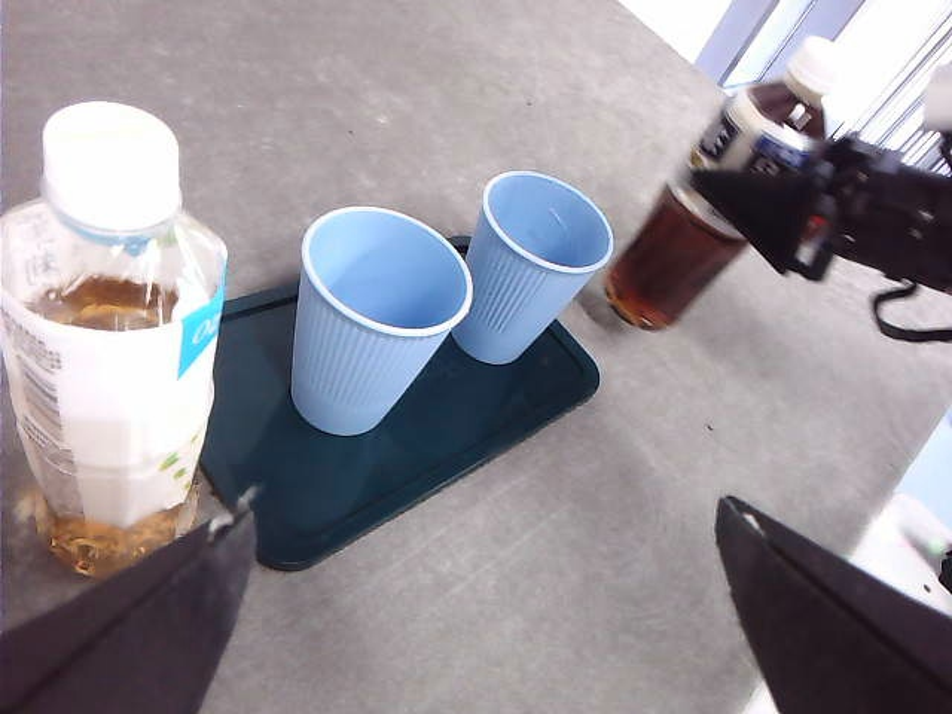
Measure the sideways offset of the tray at pixel (329, 487) from the jaws. -> Left 3.4 inches.
Going by the picture from the wrist, should the gripper shift up or shift down to point at the bottle at pixel (768, 130)? -> Up.
How far does the bottle at pixel (768, 130) sit to either side of the jaws? -> Right 6.5 inches.
Figure out if the end effector must move up or down in its own image frame to point at the white cap at pixel (110, 155). -> Up.
